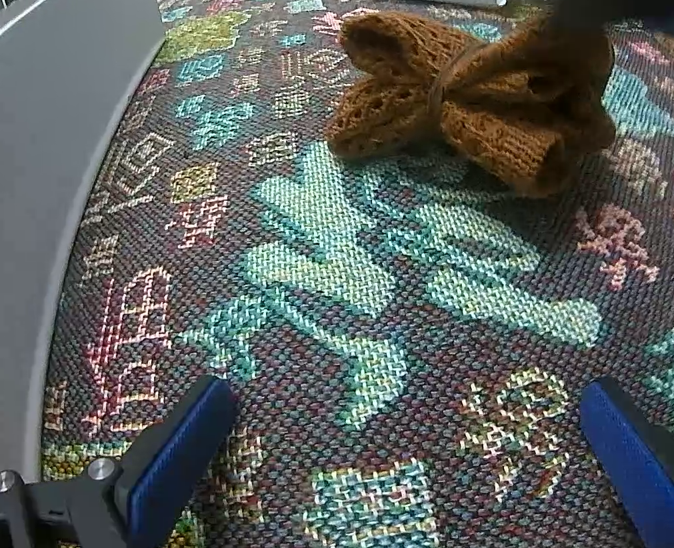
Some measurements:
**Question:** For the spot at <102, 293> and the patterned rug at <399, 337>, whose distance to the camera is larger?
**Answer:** the spot at <102, 293>

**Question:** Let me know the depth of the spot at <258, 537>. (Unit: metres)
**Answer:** 0.096 metres

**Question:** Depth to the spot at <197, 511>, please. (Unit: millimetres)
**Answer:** 101 millimetres

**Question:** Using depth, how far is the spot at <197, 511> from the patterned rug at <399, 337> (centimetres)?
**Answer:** 8.3 centimetres

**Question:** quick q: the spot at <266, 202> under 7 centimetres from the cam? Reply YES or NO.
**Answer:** NO

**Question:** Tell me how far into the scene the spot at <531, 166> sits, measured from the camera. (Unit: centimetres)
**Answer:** 11.5 centimetres

